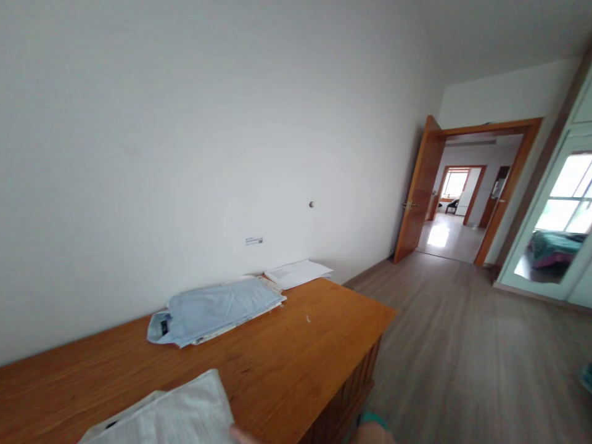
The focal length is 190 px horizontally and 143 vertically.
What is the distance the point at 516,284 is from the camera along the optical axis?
1.462 meters

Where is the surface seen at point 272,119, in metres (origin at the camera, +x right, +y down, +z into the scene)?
(-0.166, -1.031, 1.503)

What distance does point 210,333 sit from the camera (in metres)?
0.595

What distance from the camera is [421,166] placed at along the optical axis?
168.6cm

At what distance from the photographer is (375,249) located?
6.016 ft

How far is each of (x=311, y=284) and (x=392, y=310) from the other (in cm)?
35.6

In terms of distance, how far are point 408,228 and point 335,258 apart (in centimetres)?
105.5

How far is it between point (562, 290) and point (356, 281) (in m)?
1.794

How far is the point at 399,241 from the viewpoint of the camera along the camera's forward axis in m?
2.042

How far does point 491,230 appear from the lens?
202.5 centimetres

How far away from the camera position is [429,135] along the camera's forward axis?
5.183 feet

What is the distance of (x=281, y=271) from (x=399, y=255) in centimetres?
173.6

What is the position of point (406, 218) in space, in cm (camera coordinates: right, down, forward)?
(119.4, -5.3, 190.0)

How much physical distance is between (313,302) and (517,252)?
2.073m

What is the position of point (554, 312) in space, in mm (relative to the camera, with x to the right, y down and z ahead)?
(2097, 988, 1228)

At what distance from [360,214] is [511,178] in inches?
69.30

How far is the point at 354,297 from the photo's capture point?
0.752 metres

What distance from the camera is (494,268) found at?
2.016 meters
